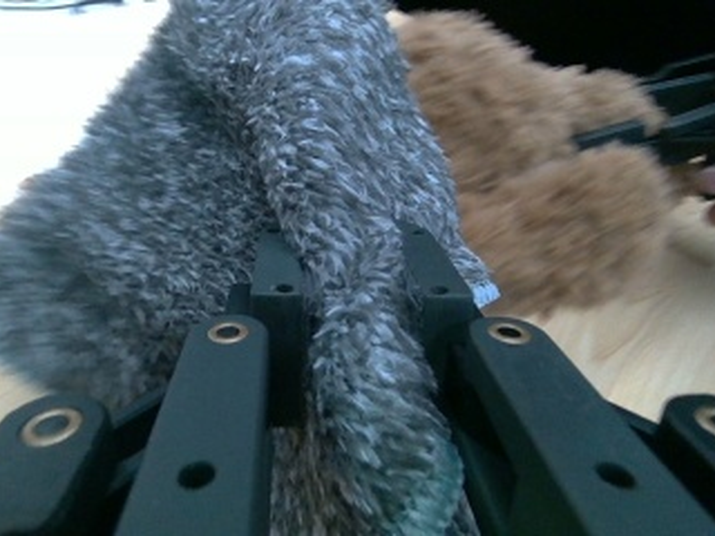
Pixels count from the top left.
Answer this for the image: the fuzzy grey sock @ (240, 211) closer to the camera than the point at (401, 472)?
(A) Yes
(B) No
(B) No
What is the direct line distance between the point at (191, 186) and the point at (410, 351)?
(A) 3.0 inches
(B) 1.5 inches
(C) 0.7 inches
(A) 3.0 inches
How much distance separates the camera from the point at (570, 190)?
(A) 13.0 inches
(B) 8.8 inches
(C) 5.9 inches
(B) 8.8 inches
